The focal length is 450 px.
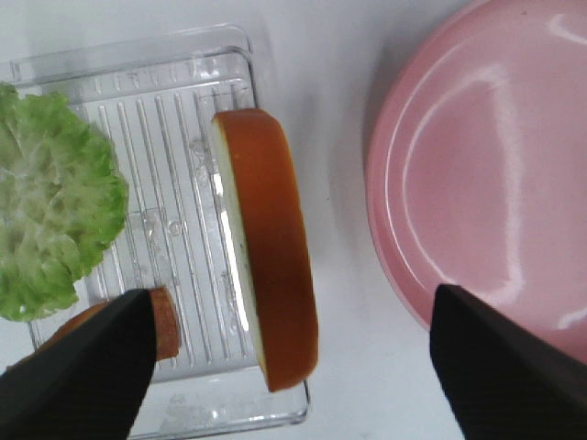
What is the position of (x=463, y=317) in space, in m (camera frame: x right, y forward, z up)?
(0.038, 0.102, -0.026)

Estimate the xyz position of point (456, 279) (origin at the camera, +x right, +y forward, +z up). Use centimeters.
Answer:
(9.6, 26.7, -4.6)

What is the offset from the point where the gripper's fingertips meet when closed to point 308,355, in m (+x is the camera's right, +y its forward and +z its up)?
(0.006, 0.028, -0.019)

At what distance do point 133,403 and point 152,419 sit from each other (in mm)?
208

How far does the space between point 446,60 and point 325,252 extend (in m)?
0.128

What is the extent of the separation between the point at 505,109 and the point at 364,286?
13.0 cm

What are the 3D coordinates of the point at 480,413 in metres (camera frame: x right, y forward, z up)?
(0.040, 0.096, -0.045)

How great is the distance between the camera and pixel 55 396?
0.073 metres

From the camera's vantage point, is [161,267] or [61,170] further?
[161,267]

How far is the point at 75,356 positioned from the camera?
0.084 m

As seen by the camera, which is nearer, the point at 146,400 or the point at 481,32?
the point at 481,32

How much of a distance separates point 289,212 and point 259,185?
0.47 inches

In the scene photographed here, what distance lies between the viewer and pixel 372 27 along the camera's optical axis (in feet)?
0.847

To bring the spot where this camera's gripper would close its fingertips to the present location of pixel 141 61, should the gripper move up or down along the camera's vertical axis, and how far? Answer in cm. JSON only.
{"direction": "up", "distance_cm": 9.7}

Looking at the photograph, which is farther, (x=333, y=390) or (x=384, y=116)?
(x=333, y=390)

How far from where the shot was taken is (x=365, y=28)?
258 mm

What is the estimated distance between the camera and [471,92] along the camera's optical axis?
0.837 ft

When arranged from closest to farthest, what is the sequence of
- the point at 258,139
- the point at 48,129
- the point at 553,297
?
1. the point at 258,139
2. the point at 48,129
3. the point at 553,297

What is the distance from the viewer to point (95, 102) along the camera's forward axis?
263 mm

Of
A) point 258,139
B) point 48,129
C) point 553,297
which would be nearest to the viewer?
point 258,139

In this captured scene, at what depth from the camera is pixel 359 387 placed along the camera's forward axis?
0.928 feet

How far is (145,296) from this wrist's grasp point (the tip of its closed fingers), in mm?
38

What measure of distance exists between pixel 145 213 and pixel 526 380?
232 millimetres

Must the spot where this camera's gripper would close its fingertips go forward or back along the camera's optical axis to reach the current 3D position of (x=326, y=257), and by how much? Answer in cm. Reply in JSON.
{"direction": "forward", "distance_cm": 15.3}

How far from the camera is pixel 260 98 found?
0.862ft

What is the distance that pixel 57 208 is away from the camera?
0.246 m

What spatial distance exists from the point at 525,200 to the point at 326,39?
0.482 ft
